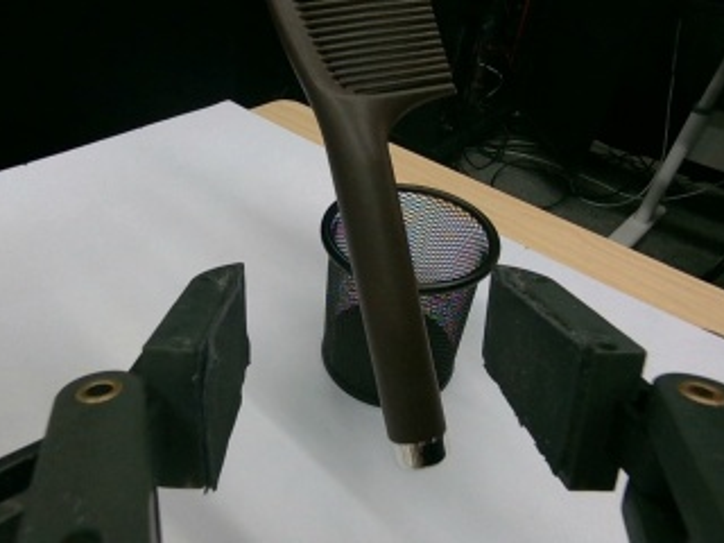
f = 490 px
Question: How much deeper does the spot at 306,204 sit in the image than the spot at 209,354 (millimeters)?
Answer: ~368 mm

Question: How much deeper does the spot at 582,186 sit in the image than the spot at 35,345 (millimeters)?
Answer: ~1500 mm

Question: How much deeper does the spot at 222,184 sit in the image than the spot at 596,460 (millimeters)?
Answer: ~377 mm

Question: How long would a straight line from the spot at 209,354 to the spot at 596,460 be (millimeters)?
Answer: ~60 mm

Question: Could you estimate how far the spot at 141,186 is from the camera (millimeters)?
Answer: ~437 mm

